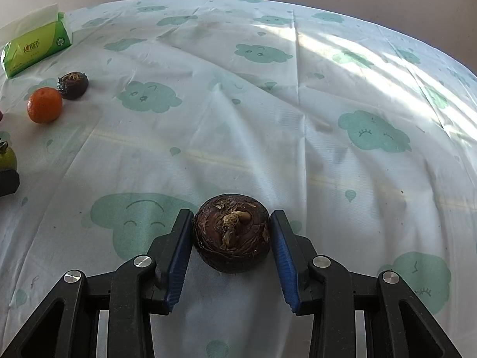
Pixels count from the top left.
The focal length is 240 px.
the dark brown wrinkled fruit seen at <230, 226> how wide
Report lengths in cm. The estimated width of the dark brown wrinkled fruit seen at <230, 226> is 3.5 cm.
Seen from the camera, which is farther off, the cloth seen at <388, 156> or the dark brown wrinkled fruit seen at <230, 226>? When the cloth seen at <388, 156> and the dark brown wrinkled fruit seen at <230, 226> are compared by camera distance, the farther is the cloth.
